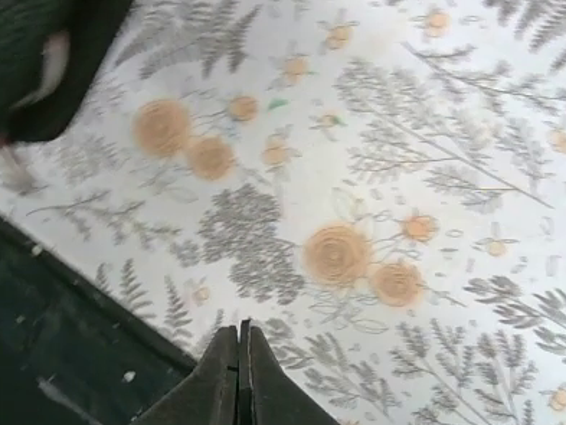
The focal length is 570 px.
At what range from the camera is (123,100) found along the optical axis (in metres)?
0.394

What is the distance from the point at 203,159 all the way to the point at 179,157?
0.056ft

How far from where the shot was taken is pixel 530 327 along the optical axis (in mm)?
351

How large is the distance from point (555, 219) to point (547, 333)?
7.0cm

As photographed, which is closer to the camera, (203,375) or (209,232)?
(203,375)

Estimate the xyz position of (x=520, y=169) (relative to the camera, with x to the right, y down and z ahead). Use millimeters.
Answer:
(147, -26, 364)

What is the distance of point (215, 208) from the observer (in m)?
0.378

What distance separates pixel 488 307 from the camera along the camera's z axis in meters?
0.354

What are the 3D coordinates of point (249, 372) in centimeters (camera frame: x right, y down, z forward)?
(-0.6, 3.1, 10.7)

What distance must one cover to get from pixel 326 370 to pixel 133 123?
0.694ft

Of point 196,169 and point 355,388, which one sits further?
point 196,169

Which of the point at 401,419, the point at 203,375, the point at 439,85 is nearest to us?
the point at 203,375

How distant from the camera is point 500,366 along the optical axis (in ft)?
1.145

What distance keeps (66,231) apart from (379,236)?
0.697ft

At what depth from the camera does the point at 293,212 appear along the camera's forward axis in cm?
37.3

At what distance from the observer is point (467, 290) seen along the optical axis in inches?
14.05

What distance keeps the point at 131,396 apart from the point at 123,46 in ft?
0.794

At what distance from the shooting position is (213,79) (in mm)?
390

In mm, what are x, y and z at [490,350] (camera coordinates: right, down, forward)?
(128, 86, 351)

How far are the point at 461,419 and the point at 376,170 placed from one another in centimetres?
16.5

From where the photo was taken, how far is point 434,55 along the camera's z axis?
37.8 centimetres

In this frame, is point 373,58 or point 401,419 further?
point 373,58

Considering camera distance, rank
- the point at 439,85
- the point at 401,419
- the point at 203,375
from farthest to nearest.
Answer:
the point at 439,85, the point at 401,419, the point at 203,375
